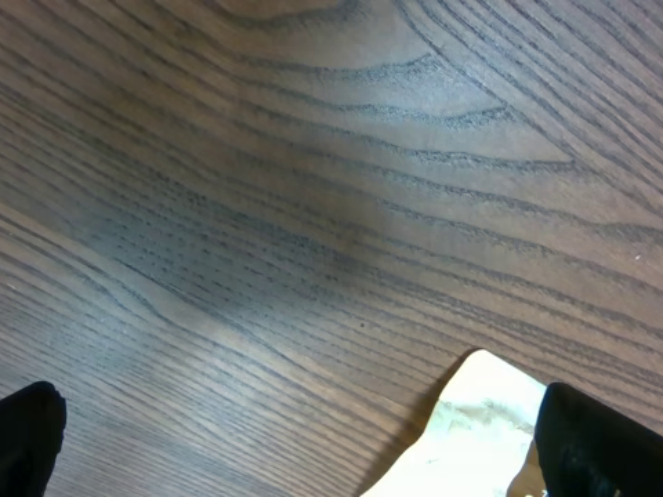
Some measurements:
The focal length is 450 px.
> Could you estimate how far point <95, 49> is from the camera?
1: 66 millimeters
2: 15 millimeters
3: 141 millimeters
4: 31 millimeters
3
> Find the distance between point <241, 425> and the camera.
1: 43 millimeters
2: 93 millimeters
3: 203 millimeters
3
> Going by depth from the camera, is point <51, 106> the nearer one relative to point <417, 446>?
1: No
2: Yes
2
